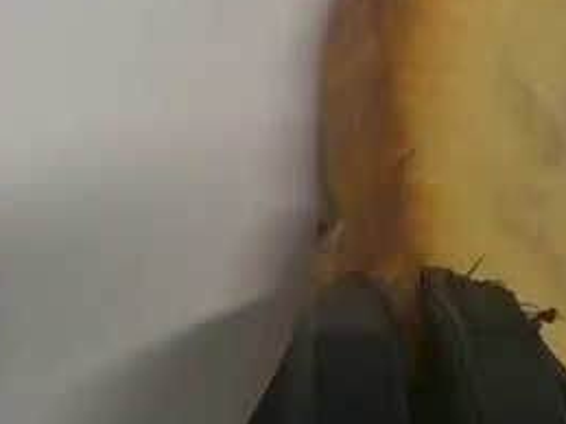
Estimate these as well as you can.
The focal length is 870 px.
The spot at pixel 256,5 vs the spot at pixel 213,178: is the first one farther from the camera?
Yes

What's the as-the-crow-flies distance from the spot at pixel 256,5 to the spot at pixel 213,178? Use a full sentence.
Measured point to point, the spot at pixel 256,5 and the spot at pixel 213,178 are 37 millimetres apart.

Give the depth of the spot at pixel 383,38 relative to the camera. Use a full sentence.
Relative to the camera, the spot at pixel 383,38 sits at a depth of 133 millimetres.

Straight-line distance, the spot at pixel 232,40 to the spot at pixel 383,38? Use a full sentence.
A straight line from the spot at pixel 232,40 to the spot at pixel 383,38 would be 24 millimetres long.

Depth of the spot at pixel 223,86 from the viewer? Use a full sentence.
In camera coordinates, the spot at pixel 223,86 has a depth of 132 millimetres.

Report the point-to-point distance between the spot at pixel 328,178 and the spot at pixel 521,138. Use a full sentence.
A string stretched from the spot at pixel 328,178 to the spot at pixel 521,138 would measure 30 millimetres.

